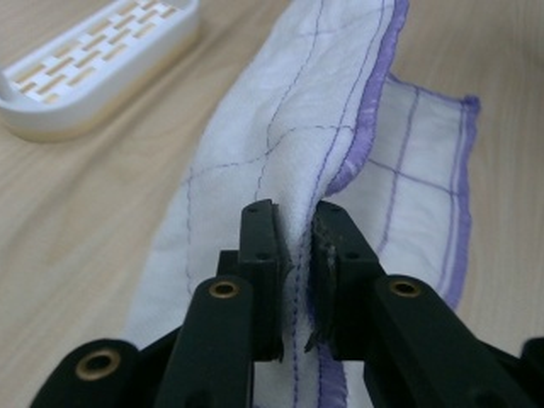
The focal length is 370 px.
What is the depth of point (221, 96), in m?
0.25
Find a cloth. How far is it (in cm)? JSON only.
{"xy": [315, 99], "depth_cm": 13.9}
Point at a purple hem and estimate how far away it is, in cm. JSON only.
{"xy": [366, 131], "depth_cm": 12.1}
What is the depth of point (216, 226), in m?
0.17
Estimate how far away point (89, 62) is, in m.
0.24
